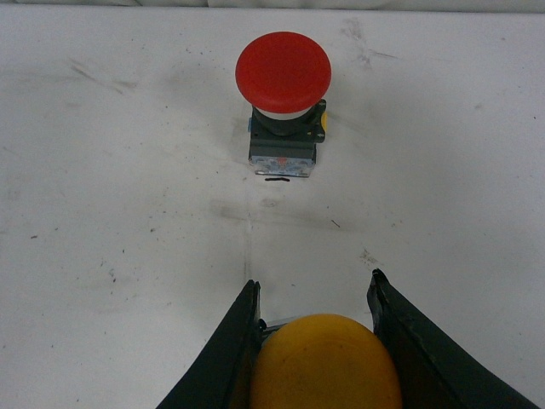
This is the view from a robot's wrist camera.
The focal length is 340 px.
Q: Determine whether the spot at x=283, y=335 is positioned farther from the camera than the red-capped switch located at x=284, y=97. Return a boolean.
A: False
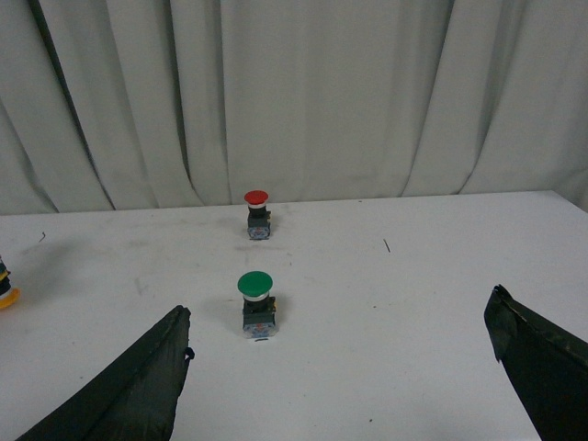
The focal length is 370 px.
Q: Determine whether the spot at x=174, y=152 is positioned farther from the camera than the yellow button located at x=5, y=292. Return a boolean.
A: True
